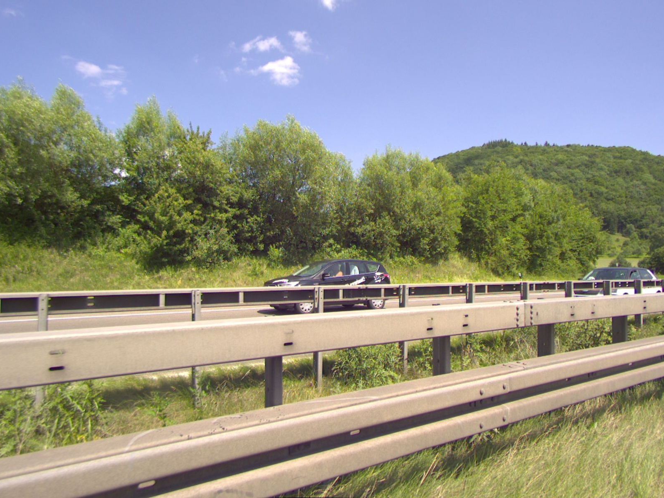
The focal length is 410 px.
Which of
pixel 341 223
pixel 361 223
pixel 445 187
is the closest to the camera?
pixel 361 223

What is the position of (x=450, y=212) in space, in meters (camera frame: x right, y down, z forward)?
(10.89, -3.28, 38.57)

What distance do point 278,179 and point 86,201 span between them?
1148 centimetres

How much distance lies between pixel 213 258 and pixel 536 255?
107 feet

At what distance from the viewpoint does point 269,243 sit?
89.2 ft

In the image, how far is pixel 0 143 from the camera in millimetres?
18799

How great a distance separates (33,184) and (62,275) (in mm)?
5623

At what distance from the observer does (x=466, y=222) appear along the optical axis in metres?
40.5

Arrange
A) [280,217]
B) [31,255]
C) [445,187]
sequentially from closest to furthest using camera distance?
[31,255] → [280,217] → [445,187]

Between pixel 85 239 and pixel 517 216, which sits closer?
pixel 85 239

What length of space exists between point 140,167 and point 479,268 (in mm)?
27640

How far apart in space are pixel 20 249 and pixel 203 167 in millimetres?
10565

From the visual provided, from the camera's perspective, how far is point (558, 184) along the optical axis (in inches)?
1982

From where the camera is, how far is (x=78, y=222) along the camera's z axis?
918 inches

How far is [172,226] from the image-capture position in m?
22.0

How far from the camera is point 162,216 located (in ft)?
70.9

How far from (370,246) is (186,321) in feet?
82.7

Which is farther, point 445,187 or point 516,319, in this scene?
point 445,187

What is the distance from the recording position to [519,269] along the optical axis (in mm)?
40674

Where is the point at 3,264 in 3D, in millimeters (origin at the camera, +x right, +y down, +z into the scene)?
(-15186, 699, 18135)

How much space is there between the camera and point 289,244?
2797cm

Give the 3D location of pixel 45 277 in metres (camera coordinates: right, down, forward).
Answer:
(-13.71, 1.30, 18.82)

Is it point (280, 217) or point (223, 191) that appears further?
point (280, 217)
